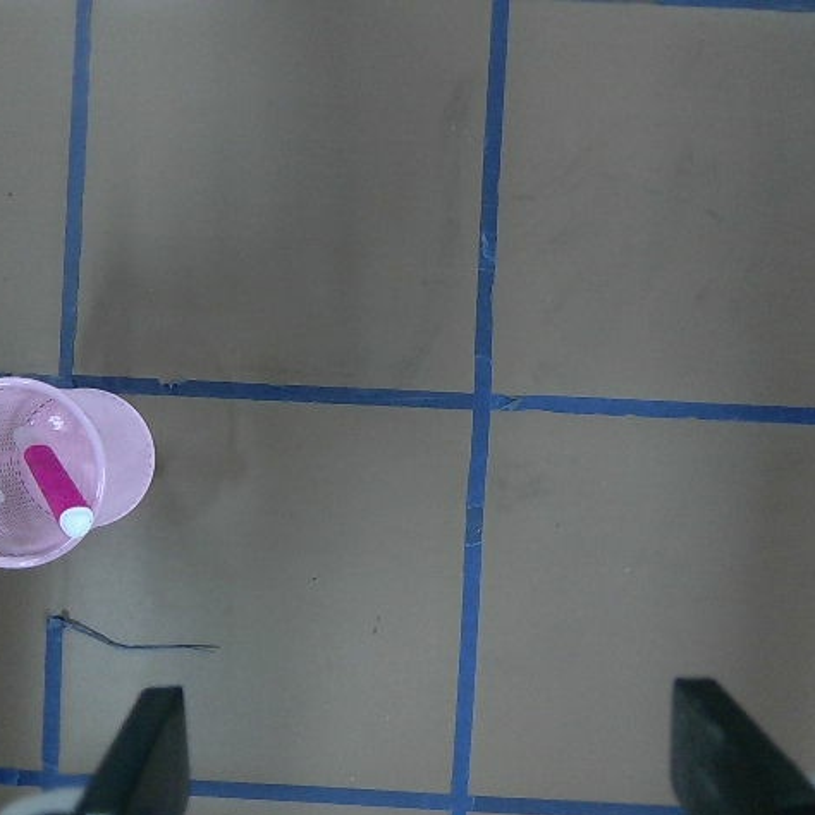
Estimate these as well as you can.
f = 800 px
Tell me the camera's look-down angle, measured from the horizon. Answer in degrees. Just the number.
87
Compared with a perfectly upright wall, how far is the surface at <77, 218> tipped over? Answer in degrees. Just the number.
90
